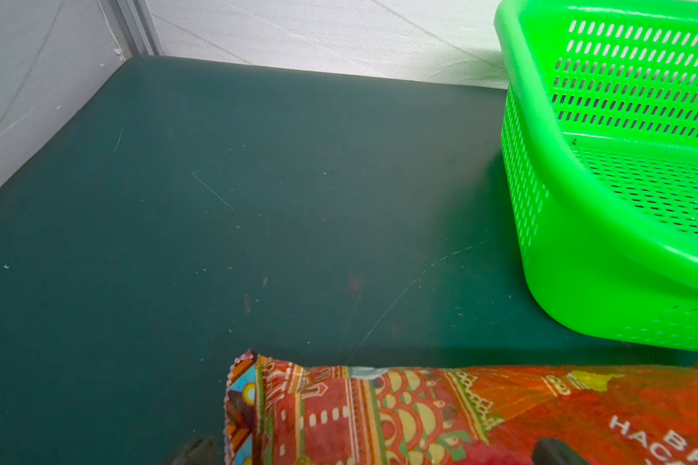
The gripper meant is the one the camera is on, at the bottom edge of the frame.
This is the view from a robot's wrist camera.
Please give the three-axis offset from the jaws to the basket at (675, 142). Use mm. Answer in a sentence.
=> Relative to the gripper's fingertips, the basket is positioned 271 mm to the right, 53 mm up and 252 mm forward.
